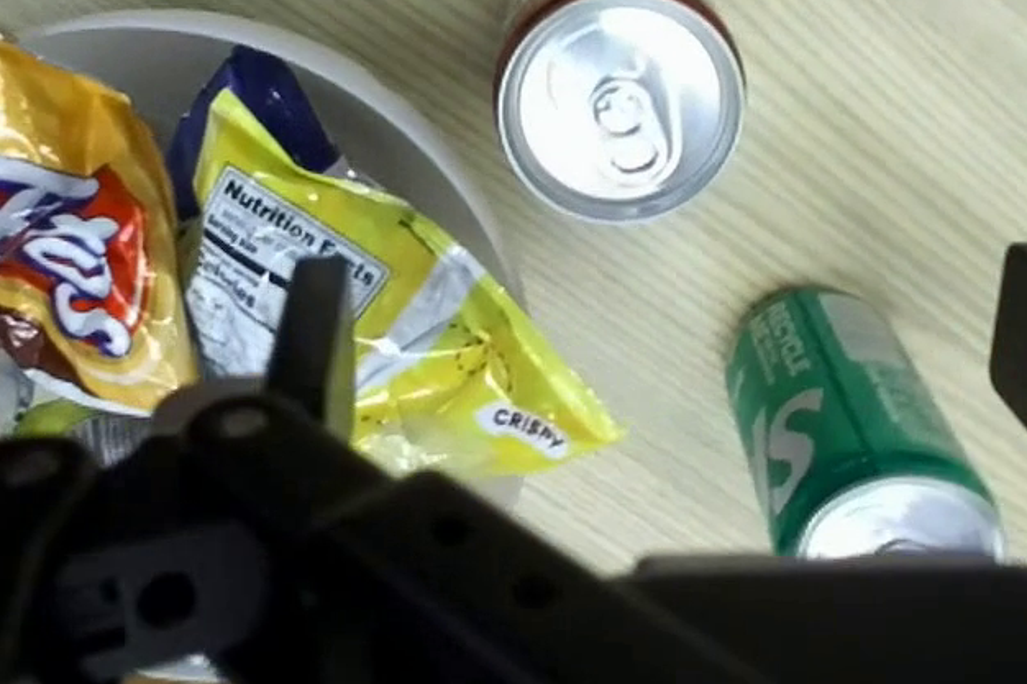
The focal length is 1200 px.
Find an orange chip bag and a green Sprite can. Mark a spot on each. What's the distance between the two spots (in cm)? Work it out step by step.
Orange chip bag: at (20, 246), depth ≈ 28.4 cm
Green Sprite can: at (867, 481), depth ≈ 29.4 cm
Gap across the image ≈ 21.1 cm
Depth gap = 29.4 − 28.4 = 1.0 cm
Distance = √(gap across the image² + depth gap²) = √(21.1² + 1.0²) = 21.1 cm
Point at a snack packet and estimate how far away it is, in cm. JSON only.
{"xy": [473, 402], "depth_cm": 30.3}
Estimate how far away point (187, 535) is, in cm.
11.2
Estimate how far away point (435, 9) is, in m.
0.366
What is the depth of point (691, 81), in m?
0.265
